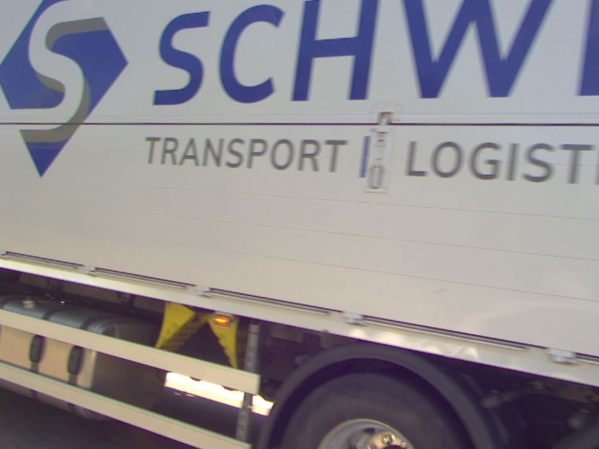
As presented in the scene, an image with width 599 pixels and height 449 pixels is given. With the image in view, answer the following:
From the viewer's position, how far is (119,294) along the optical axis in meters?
3.89

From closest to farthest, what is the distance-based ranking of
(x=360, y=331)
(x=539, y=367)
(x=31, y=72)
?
(x=539, y=367), (x=360, y=331), (x=31, y=72)

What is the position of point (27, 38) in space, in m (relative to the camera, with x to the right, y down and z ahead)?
(-1.92, -1.27, 4.81)

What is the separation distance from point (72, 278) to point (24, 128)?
1.14 meters

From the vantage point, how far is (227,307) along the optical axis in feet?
11.2

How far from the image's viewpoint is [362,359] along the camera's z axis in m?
2.95

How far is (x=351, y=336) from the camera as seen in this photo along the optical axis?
2954 mm

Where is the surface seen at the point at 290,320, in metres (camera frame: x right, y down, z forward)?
(-0.04, 0.46, 3.17)

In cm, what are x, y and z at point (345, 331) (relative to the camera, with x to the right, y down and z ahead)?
(22, 48, 298)

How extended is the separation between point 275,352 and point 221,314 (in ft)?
1.39

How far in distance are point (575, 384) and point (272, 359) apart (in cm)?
180

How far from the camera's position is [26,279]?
4.43 metres

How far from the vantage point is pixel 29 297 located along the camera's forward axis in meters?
4.91

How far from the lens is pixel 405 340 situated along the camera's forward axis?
2.80 m

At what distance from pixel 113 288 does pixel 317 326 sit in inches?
58.4

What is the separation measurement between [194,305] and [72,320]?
1367mm

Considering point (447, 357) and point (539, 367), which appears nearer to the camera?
point (539, 367)

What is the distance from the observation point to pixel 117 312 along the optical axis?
475 cm

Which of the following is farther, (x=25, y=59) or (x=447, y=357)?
(x=25, y=59)

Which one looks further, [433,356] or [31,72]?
[31,72]

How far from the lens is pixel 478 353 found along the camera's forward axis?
2.65 metres

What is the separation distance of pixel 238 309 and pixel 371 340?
800 millimetres

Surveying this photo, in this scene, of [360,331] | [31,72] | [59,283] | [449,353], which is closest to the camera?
[449,353]
